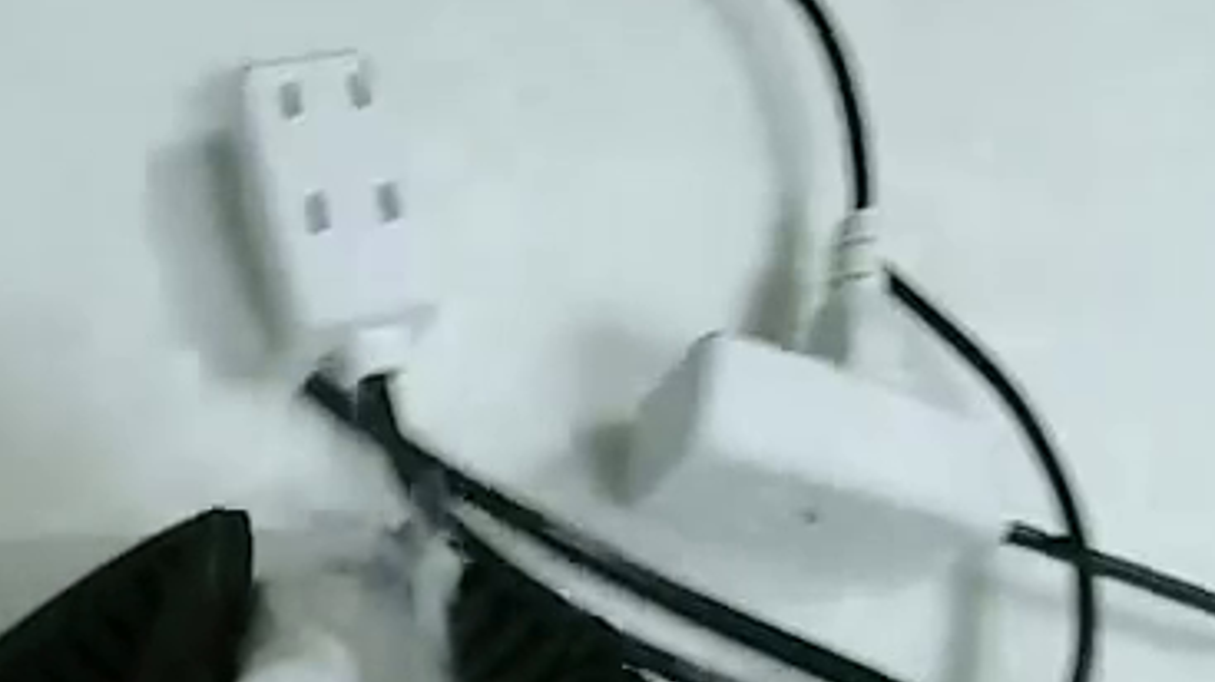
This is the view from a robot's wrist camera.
Give me the longest visible dimension of the white plug at 326,153.
a: 53 millimetres b: 27 millimetres
Answer:
a
Is the white plug at 326,153 more than 60 millimetres wide, edge to edge?
a: Yes b: No
Answer:
b
How long is it, the white corded block at 796,465?
a: 94 millimetres b: 56 millimetres
Answer:
b
Work out how far the white corded block at 796,465 is from the camera's viewpoint.
a: 217 millimetres b: 131 millimetres
Answer:
a
how far apart the white plug at 326,153 and the white corded block at 796,465
a: 47 millimetres b: 161 millimetres c: 25 millimetres d: 87 millimetres
Answer:
d
